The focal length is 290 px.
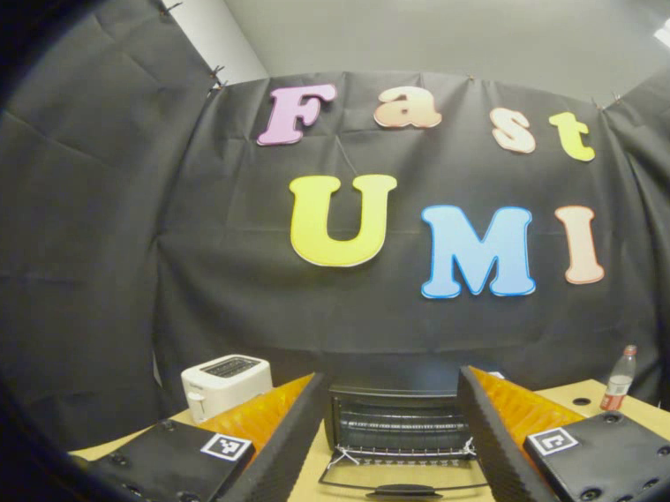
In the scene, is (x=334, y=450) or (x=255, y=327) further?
(x=255, y=327)

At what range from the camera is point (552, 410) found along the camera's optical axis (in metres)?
0.068

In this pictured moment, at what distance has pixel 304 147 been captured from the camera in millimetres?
985

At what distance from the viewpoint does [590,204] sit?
2.426ft

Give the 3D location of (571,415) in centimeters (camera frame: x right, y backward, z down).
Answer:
(8.4, -5.9, 7.3)

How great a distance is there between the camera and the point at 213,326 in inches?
34.50

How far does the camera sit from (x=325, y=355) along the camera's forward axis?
81.1 cm

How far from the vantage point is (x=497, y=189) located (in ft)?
2.724

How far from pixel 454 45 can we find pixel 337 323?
2.615m

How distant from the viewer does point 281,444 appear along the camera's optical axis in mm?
76

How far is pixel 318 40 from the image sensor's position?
1.918 metres

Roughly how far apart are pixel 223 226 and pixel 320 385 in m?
0.901

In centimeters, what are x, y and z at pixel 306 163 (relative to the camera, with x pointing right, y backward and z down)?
(-11.0, -96.5, -35.2)

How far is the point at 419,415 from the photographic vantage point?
1.804 ft

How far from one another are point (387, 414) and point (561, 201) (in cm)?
99.2

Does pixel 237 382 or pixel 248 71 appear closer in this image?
pixel 237 382

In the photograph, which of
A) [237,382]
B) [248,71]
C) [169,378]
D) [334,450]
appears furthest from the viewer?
[248,71]

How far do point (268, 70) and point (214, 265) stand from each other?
265.7cm

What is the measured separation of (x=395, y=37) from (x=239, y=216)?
7.510 ft

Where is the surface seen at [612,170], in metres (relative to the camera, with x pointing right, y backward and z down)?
(1.205, -0.739, -0.418)

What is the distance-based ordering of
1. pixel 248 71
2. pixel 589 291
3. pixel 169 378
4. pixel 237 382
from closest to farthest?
pixel 237 382
pixel 589 291
pixel 169 378
pixel 248 71

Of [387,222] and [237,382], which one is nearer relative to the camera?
[237,382]

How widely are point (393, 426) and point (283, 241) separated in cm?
68.4
